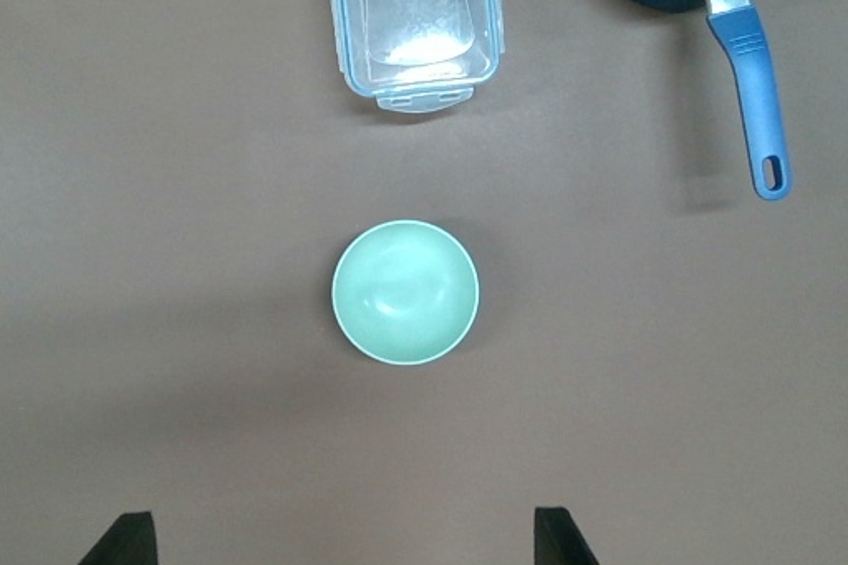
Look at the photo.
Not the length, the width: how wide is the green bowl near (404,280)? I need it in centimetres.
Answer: Approximately 13.8 cm.
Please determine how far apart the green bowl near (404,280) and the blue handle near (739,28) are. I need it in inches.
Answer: Approximately 14.0 in.
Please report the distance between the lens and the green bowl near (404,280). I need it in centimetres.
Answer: Around 62.3 cm.
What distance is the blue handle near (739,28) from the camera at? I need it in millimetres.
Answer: The camera is 521 mm from the blue handle near (739,28).
